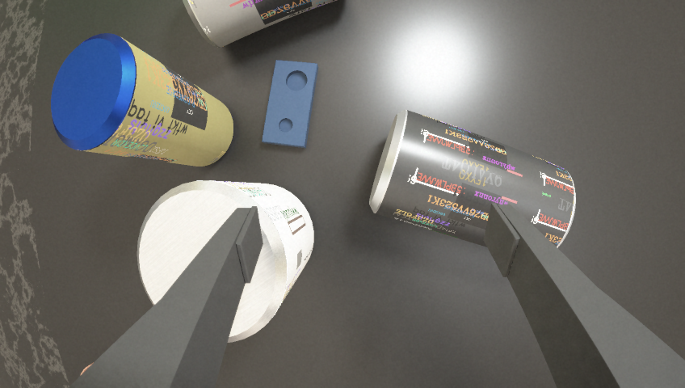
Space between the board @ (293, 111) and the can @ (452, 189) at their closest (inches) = 2.1
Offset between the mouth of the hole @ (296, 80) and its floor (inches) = 0.2
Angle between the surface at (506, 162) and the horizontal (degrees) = 32
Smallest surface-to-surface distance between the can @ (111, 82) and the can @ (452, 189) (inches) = 4.2
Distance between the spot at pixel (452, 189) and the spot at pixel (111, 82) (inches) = 6.7
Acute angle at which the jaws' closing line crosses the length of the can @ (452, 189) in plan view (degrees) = 18
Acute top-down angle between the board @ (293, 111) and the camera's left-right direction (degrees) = 82
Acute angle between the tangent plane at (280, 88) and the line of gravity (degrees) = 90
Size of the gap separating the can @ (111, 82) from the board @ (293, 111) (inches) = 0.9
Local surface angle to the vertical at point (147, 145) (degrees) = 0
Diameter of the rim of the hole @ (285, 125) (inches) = 0.4
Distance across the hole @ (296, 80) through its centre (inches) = 0.6
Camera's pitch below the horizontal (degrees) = 88
